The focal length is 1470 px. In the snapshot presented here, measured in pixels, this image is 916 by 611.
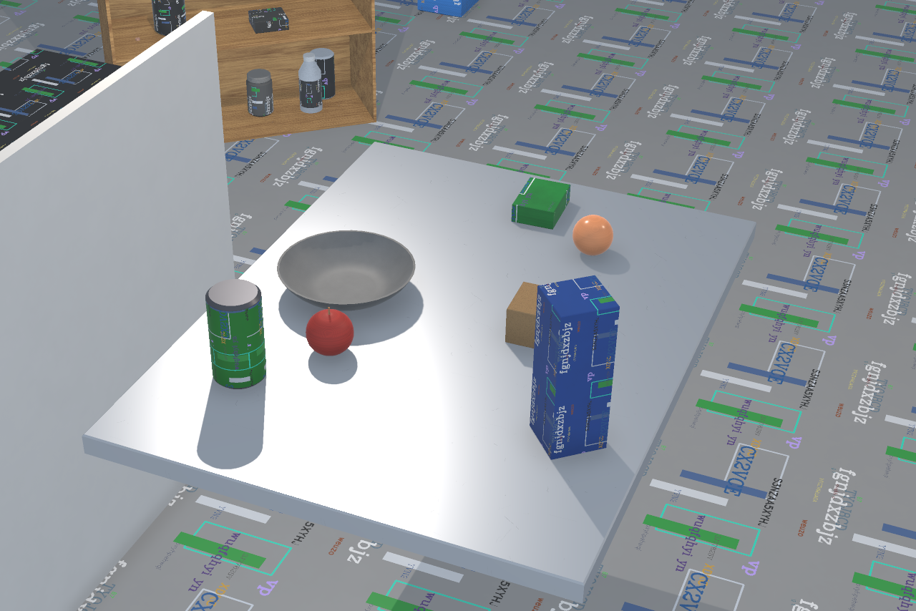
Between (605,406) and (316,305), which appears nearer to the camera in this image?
(605,406)

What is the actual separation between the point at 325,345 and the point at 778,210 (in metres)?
1.899

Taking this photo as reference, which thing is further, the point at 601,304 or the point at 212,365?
the point at 212,365

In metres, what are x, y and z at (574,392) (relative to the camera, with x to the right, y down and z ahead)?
(0.130, 0.097, 1.635)

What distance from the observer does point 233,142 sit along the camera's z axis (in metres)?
3.686

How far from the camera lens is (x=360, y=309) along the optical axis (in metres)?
1.898

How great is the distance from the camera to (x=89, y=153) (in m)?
2.092

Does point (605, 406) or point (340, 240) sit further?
point (340, 240)

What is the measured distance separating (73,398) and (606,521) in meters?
0.957

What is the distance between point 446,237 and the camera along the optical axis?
2084mm

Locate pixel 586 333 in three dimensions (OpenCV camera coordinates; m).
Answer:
(0.140, 0.030, 1.594)

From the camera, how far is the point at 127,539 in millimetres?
2454

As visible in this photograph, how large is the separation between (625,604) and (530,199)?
28.04 inches

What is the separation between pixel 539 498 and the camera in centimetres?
162.6

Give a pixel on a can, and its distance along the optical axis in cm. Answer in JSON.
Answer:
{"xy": [236, 333], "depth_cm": 173.1}

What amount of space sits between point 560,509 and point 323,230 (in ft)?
2.160

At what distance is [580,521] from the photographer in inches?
62.82

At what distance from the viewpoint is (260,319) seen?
1.748 m
